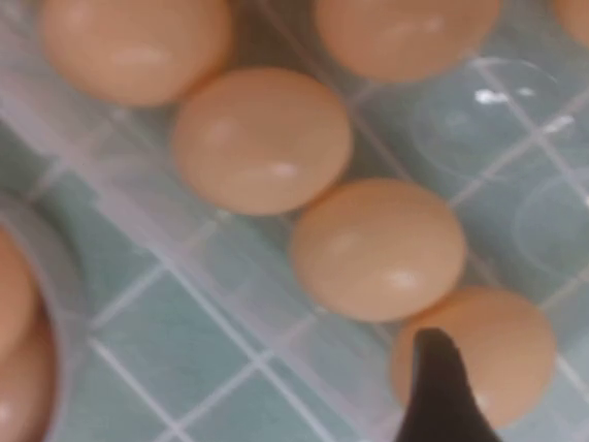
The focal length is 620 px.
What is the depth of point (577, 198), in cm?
20.5
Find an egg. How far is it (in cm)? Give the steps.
Pixel: (129, 52)
Edges: (45, 53), (229, 53)
Apparent span = 229 - 45 = 184 px
Actual span ≈ 5.1 cm
Depth = focal length · actual span / apparent span = 620 · 5.1 / 184 = 17.2 cm
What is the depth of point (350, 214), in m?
0.174
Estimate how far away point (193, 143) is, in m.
0.172
